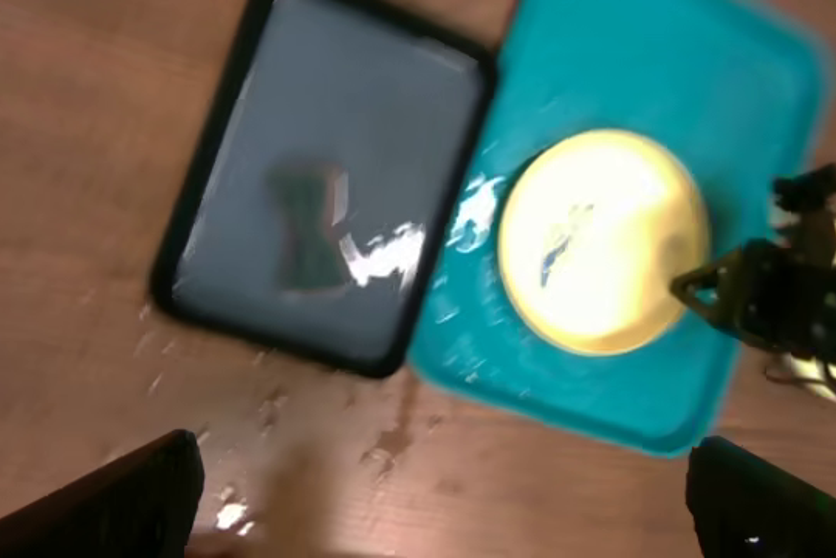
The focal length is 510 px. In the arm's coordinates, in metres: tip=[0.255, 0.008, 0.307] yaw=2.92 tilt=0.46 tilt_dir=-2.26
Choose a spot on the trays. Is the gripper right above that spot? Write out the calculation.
Trays: pixel (367, 334)
Spot straight below the gripper: (359, 303)
Offset right in the picture ≈ 0.007 m
Offset up in the picture ≈ -0.025 m
Picture right, in the arm's axes = (cos(yaw), sin(yaw)) = (cos(2.92), sin(2.92)) = (-0.976, 0.220)
Picture up, in the arm's axes = (-sin(yaw), cos(yaw)) = (-0.220, -0.976)
Move = offset right * picture right + offset up * picture up = 0.007 * (-0.976, 0.220) + (-0.025) * (-0.220, -0.976) = (-0.001, 0.026) m
Goal = tip + move = (0.255, 0.008) + (-0.001, 0.026) = (0.254, 0.034) m
Distance to move = sqrt((-0.001)^2 + 0.026^2) = 0.026 m
Lined up (within 0.02 m)? 0.026 >= 0.02, so no
